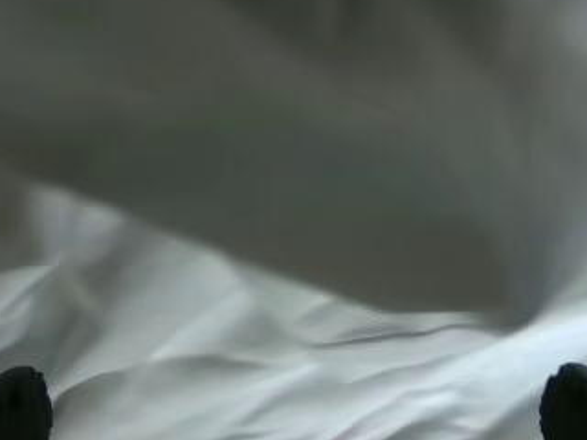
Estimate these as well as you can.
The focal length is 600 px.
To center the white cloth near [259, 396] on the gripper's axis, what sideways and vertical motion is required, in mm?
left by 9 millimetres; down by 48 millimetres

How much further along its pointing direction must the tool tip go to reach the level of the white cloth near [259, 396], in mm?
48 millimetres

